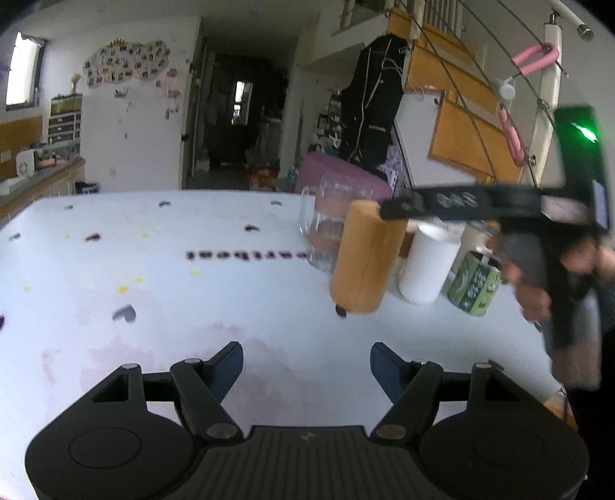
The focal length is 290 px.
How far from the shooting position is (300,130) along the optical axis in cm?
251.7

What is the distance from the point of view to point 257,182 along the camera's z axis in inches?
113.69

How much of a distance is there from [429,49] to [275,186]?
2.194 meters

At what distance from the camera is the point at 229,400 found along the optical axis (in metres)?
0.210

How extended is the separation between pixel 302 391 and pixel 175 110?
2.870 metres

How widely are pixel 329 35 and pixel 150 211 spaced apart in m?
1.928

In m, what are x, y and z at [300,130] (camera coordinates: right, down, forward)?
(-0.067, -1.451, 2.520)

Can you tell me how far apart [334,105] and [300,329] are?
199.0cm

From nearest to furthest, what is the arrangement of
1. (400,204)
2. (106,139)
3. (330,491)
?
(330,491) < (400,204) < (106,139)

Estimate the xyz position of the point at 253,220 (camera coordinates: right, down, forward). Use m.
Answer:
(-0.103, -0.115, 0.535)

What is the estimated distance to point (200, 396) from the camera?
7.6 cm

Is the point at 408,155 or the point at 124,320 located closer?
the point at 124,320

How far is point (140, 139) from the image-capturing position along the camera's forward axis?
219.2 centimetres

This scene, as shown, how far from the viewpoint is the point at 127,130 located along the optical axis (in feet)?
6.857

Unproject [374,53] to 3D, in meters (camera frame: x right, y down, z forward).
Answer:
(0.311, -1.047, 0.990)

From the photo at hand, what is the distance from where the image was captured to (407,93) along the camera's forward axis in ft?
2.920

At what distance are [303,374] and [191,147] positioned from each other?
144.04 inches

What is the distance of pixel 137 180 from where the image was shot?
7.874 ft

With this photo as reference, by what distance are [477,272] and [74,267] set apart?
57.1 cm

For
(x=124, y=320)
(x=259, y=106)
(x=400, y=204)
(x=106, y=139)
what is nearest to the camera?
(x=400, y=204)

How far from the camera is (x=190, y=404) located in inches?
2.76

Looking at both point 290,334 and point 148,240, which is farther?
point 148,240

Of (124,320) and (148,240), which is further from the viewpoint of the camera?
(148,240)
